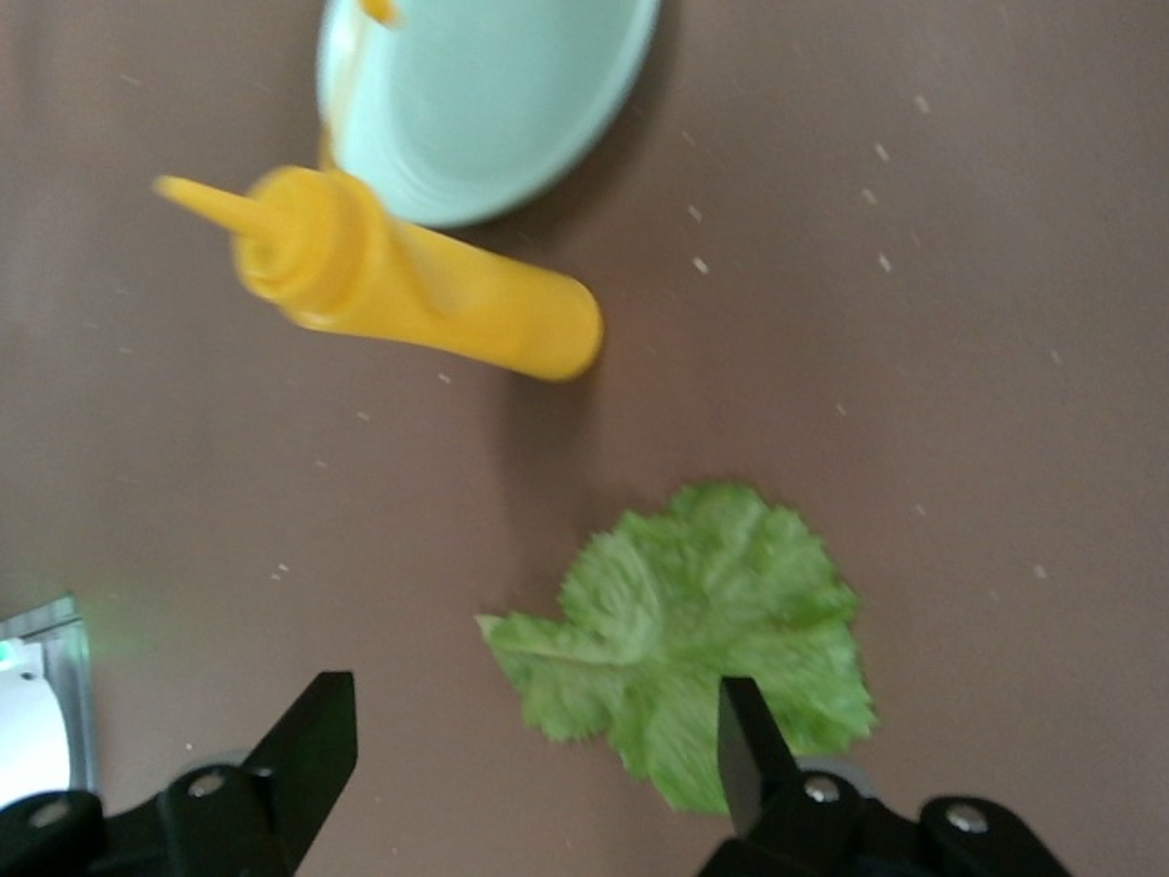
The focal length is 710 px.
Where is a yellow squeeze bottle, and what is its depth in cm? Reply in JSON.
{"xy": [347, 269], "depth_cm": 19.9}
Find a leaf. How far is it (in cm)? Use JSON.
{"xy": [700, 592], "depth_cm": 27.5}
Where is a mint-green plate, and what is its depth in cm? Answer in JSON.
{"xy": [481, 99], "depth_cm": 35.0}
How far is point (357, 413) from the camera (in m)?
0.390
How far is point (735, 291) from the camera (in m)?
0.283
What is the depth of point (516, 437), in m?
0.335
